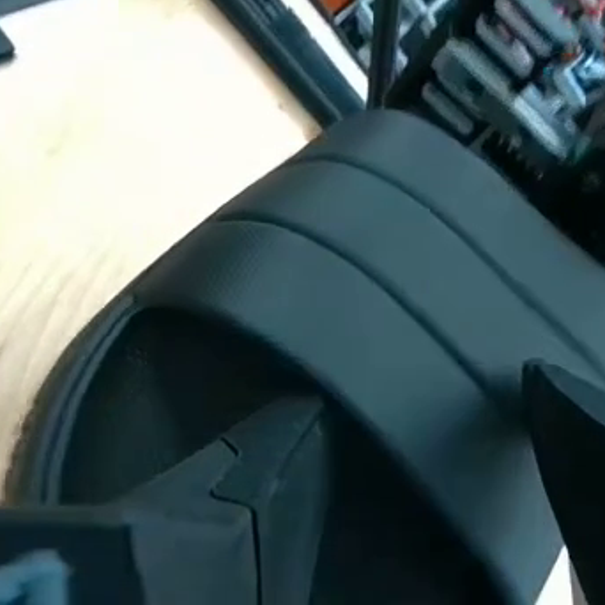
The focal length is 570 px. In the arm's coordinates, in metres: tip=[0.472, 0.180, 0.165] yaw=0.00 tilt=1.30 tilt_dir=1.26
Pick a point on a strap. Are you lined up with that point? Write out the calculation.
Strap: pixel (517, 351)
Going straight down, the gripper lands at: (430, 385)
Gap right in the picture ~ 0.008 m
Gap up in the picture ~ 0.005 m
Picture right, in the arm's axes = (cos(yaw), sin(yaw)) = (cos(0.00), sin(0.00)) = (1.000, 0.000)
Picture up, in the arm's axes = (-sin(yaw), cos(yaw)) = (0.000, 1.000)
Move = gap right * picture right + gap up * picture up = 0.008 * (1.000, 0.000) + 0.005 * (0.000, 1.000) = (0.008, 0.005) m
Goal = tip + move = (0.472, 0.180) + (0.008, 0.005) = (0.480, 0.185) m
Length of the move = sqrt(0.008**2 + 0.005**2) = 0.009 m
Lined up (within 0.02 m)? 0.009 < 0.02, so yes
